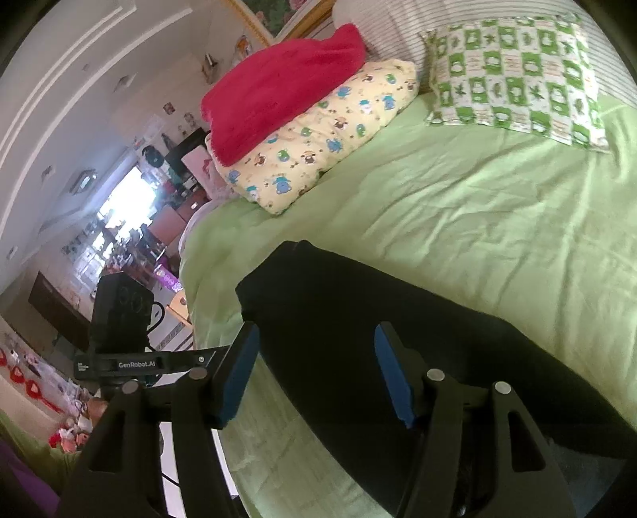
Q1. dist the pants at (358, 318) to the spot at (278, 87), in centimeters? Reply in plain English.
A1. Straight line: 46.1 cm.

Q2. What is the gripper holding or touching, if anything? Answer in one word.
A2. Nothing

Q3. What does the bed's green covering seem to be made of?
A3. It seems to be made of fabric.

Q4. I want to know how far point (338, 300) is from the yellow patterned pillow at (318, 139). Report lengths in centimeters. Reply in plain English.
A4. Approximately 35.7 cm.

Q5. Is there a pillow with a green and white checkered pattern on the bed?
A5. Yes, a green and white checkered pillow is on the bed.

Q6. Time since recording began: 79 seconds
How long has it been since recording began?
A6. 79 seconds

